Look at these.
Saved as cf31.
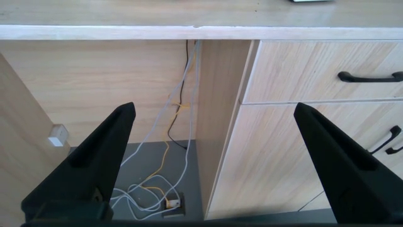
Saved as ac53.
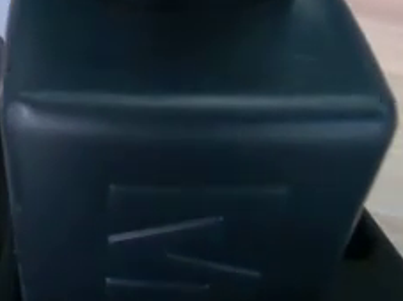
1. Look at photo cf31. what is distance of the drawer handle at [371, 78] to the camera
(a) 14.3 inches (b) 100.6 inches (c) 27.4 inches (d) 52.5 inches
(a)
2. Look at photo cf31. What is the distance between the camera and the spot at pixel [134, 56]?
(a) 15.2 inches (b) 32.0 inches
(b)
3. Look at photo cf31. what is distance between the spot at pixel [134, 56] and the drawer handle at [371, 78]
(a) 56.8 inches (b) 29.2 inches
(b)
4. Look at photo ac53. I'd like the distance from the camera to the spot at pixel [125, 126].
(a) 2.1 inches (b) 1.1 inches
(a)
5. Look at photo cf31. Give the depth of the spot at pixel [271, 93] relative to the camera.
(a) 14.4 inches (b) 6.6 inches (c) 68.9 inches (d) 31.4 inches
(a)
